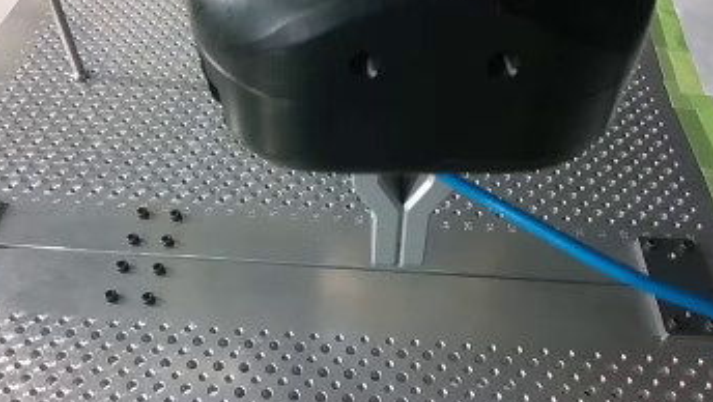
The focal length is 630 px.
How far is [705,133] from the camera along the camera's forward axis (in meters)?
0.670

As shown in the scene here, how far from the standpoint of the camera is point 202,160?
2.047 feet

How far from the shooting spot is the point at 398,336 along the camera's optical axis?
0.497m

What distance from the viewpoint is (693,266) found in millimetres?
548

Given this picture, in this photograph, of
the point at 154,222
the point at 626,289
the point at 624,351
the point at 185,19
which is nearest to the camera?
the point at 624,351

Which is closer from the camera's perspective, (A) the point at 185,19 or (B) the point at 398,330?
(B) the point at 398,330

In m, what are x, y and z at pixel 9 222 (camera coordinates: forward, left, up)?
(0.564, 0.311, -0.020)

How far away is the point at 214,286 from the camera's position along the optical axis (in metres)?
0.523

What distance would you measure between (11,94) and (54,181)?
0.153m

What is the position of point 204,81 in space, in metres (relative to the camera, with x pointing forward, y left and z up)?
(0.707, 0.170, 0.133)

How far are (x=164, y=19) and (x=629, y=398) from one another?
0.658 meters

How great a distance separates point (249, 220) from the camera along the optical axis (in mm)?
573

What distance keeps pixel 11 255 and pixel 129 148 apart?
0.153 m

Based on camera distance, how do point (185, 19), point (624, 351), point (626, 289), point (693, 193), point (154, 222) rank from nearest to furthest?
1. point (624, 351)
2. point (626, 289)
3. point (154, 222)
4. point (693, 193)
5. point (185, 19)

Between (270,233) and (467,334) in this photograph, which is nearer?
(467,334)

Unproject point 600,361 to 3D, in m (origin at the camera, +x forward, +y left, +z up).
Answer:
(0.487, -0.188, -0.124)

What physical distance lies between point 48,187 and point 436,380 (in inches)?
15.71

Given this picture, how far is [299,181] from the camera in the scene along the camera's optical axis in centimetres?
60.9

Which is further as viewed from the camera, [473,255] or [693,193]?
[693,193]

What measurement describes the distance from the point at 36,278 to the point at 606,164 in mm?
537

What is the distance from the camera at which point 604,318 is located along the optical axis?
1.686 ft

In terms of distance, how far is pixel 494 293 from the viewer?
528mm

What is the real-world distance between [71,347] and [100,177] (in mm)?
185
